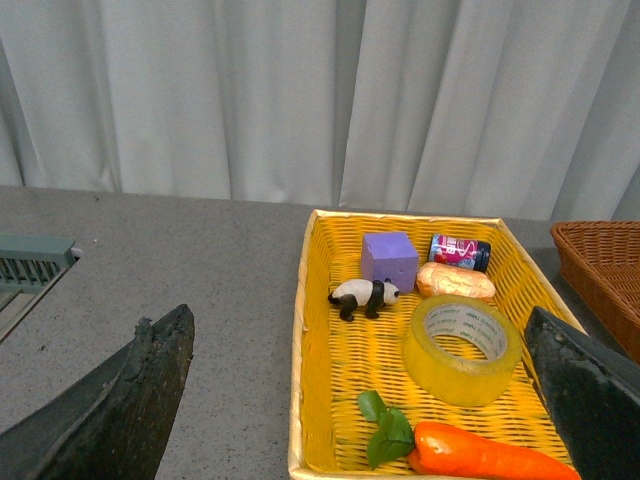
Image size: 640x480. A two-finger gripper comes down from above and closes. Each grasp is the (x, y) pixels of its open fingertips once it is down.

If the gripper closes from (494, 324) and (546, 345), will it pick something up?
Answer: No

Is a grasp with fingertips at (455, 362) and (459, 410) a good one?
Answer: Yes

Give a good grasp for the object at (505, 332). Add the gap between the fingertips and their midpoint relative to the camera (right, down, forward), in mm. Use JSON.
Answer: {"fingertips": [[393, 324], [442, 345]], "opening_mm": 57, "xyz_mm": [110, 98, 444]}

